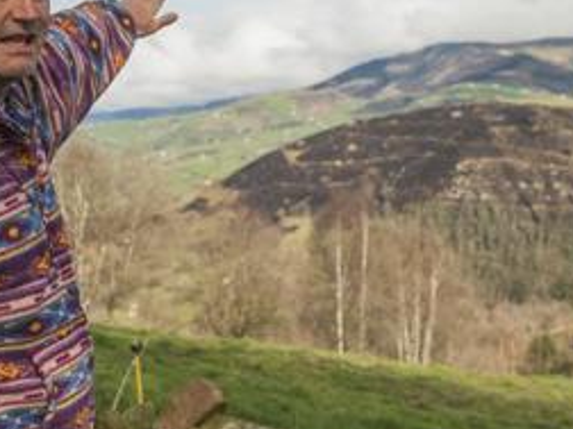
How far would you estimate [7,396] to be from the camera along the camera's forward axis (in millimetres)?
1885

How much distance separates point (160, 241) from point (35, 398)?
43605 mm

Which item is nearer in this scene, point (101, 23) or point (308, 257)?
point (101, 23)

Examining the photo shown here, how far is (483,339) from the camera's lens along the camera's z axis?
6402 cm

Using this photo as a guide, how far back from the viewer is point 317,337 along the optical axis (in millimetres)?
54064

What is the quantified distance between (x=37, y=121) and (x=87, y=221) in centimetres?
3866

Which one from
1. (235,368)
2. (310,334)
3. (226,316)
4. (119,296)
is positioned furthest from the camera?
(310,334)

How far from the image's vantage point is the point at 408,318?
59161 mm

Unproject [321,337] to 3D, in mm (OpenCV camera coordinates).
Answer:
(2055, 7163, 54280)

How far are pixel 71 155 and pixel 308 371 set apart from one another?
2634 cm

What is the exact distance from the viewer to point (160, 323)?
45.4 m

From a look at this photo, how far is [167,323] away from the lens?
4551cm

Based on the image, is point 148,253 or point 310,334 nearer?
point 148,253

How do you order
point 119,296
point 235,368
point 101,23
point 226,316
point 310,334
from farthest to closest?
point 310,334 → point 119,296 → point 226,316 → point 235,368 → point 101,23

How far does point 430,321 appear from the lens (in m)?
56.9

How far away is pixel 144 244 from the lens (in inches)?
1701

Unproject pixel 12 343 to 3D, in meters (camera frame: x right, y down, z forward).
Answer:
(-0.55, 0.26, 1.87)

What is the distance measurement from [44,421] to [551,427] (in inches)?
504

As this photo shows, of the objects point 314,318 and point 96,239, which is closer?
point 96,239

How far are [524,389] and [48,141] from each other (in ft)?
65.8

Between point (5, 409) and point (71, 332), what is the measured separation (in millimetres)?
221

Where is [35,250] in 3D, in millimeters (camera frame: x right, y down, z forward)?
(-504, 73, 1872)

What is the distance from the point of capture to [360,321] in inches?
2177
